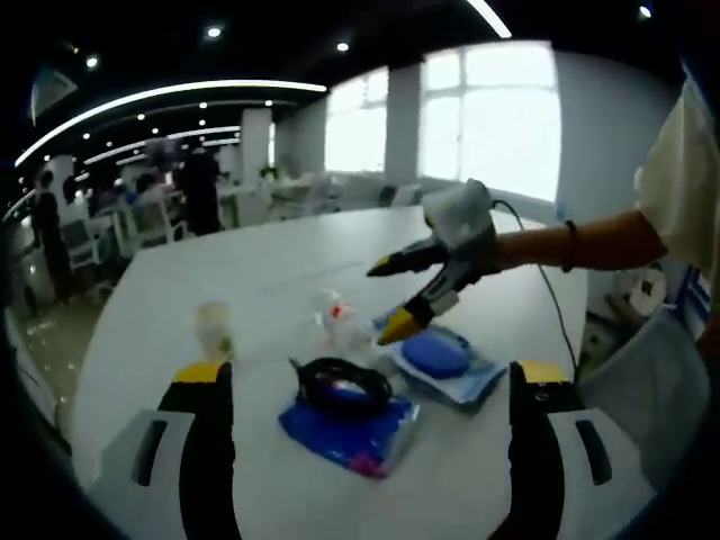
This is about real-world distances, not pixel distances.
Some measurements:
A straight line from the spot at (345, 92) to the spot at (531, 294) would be 4.44 metres long.
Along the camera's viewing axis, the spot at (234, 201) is 2.74 metres out.
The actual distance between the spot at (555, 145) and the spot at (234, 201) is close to 3.72 metres.
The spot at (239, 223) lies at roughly 2.77 metres from the camera.
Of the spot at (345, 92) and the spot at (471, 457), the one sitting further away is the spot at (345, 92).
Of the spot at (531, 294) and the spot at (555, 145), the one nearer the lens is the spot at (531, 294).
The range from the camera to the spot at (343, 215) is 1.23 metres.
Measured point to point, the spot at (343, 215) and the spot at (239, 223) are 2.21 metres apart.
